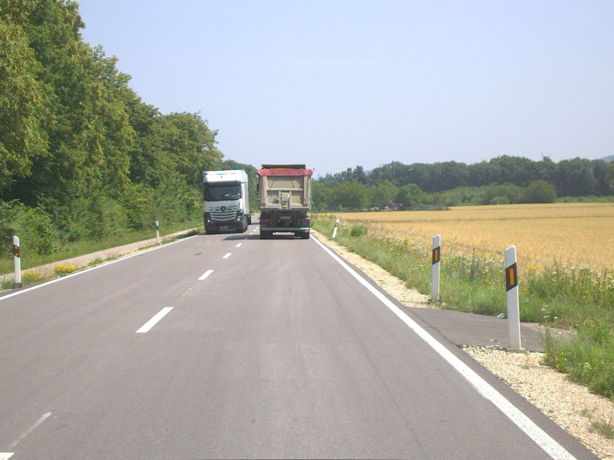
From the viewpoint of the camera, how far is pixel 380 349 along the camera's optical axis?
1412 cm

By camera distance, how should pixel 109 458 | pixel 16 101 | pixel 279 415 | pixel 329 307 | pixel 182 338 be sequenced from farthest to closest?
1. pixel 16 101
2. pixel 329 307
3. pixel 182 338
4. pixel 279 415
5. pixel 109 458

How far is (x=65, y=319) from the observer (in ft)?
60.3

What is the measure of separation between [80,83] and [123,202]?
543 inches

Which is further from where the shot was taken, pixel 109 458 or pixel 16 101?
pixel 16 101

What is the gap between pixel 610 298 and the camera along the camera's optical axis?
2006 cm

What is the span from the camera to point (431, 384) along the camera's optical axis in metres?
11.4

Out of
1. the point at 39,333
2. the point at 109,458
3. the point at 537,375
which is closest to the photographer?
the point at 109,458

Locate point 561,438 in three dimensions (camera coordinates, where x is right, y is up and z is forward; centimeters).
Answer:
(169, -138, 876)

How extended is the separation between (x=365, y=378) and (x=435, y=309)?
8.00 m

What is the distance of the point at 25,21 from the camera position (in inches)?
1926

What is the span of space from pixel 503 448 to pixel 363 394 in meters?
2.50

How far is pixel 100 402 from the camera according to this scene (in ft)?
33.5

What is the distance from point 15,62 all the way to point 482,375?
121ft

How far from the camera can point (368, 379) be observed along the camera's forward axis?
38.4ft

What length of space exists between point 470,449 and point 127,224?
69.9 m

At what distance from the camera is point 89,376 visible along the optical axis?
1172 centimetres

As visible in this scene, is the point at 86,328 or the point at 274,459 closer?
the point at 274,459

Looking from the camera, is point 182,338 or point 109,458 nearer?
point 109,458

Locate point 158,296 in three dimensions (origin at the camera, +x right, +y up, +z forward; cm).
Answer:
(-252, -113, 2229)

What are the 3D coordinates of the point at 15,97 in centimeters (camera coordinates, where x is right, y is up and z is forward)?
(-1037, 471, 4668)

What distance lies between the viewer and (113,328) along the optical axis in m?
16.5

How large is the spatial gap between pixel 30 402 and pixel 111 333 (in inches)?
221
